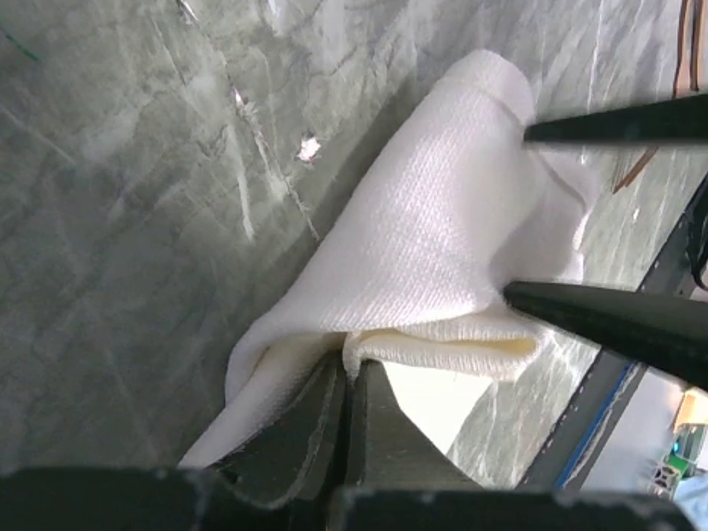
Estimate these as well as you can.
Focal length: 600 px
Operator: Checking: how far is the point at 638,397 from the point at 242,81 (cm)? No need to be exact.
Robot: 47
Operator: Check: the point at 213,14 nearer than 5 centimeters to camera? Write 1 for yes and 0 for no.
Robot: 0
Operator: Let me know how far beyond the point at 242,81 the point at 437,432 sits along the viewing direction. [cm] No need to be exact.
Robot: 6
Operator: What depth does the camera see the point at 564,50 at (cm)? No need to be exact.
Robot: 20
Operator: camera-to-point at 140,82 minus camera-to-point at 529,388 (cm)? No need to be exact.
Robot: -18
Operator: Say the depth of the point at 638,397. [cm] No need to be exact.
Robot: 48
